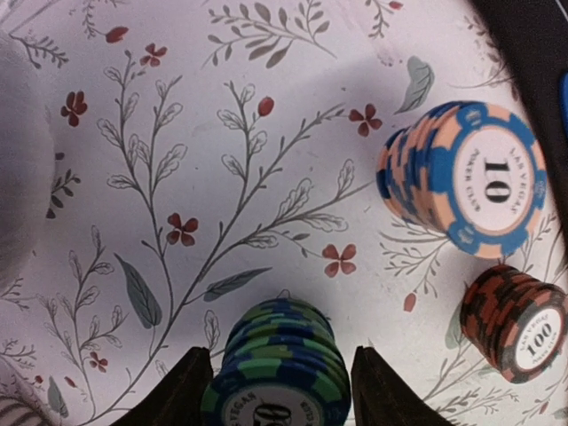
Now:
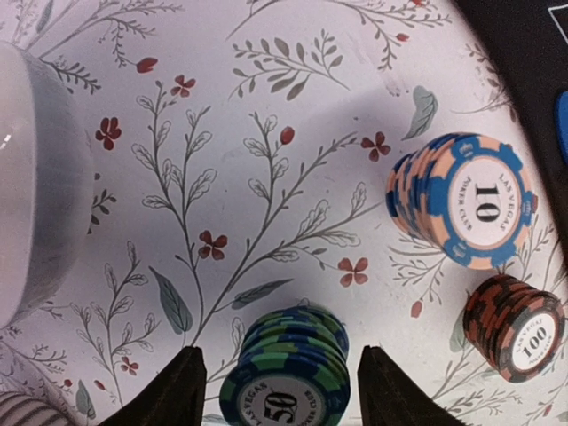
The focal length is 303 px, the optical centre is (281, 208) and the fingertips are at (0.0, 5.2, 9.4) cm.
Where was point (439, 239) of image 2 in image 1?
[443, 221]
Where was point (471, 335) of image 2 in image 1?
[469, 330]
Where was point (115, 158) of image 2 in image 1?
[80, 135]
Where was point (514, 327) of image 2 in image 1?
[519, 323]
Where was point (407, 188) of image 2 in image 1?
[403, 163]
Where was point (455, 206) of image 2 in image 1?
[462, 182]
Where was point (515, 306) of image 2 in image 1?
[519, 300]
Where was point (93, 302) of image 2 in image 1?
[59, 293]
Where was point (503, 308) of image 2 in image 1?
[506, 302]
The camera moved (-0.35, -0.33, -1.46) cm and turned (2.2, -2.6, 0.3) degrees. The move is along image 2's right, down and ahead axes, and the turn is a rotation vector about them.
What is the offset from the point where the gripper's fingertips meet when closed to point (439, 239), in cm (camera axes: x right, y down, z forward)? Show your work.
Same point in image 1: (443, 221)
Lens distortion: too large to triangulate
Depth: about 7.6 cm
Right of the camera: about 4.4 cm
Down from the camera: about 0.8 cm
From the fingertips = (right, down, depth) - fingertips = (4.4, 0.8, 7.6) - (0.0, 5.2, 9.4) = (4.4, -4.4, -1.8) cm
Would closing now pinch that exact spot? no
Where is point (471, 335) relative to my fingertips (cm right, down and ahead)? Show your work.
Same point in image 1: (469, 330)
Lens distortion: too large to triangulate
Depth: about 11.4 cm
Right of the camera: about 8.9 cm
Down from the camera: about 5.9 cm
From the fingertips = (right, down, depth) - fingertips = (8.9, 5.9, 11.4) - (0.0, 5.2, 9.4) = (8.9, 0.7, 2.0) cm
Would closing now pinch that exact spot? no
